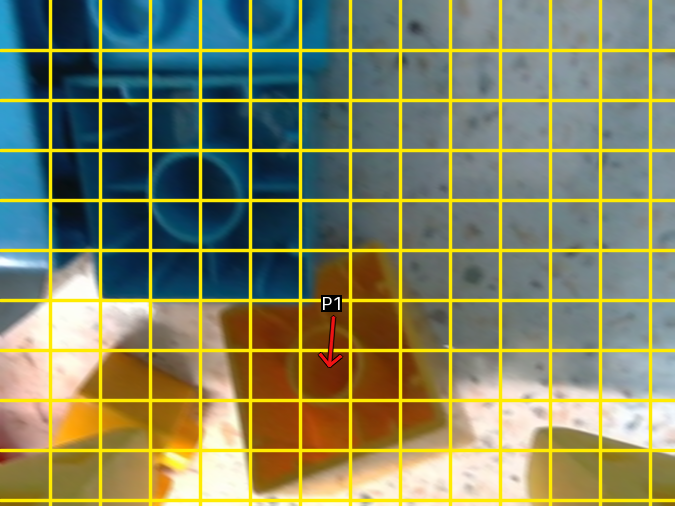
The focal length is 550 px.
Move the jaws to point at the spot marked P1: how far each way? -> Left: 0.2 cm, then up: 1.4 cm.
